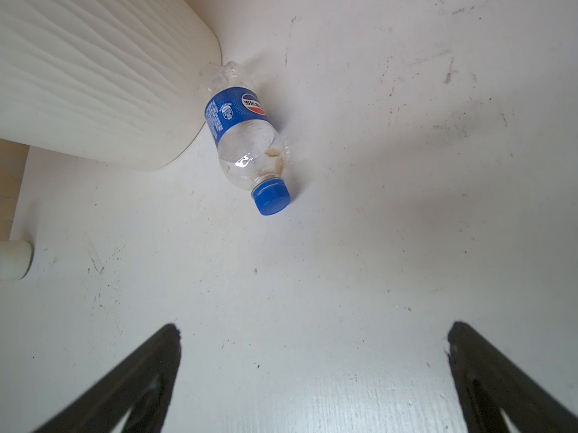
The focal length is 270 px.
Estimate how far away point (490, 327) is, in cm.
17.3
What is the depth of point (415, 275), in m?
0.199
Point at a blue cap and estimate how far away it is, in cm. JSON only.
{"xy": [269, 194], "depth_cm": 23.2}
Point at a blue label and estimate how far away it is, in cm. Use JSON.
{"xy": [234, 105], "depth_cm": 24.9}
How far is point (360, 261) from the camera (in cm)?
21.9
